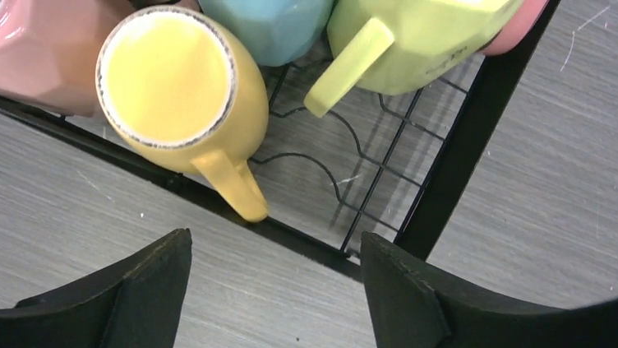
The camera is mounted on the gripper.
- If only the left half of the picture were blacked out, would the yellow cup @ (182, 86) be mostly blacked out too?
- Yes.
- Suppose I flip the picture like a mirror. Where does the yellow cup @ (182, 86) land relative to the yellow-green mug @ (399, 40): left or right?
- Right.
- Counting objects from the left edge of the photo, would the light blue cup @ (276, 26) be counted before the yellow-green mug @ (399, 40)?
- Yes.
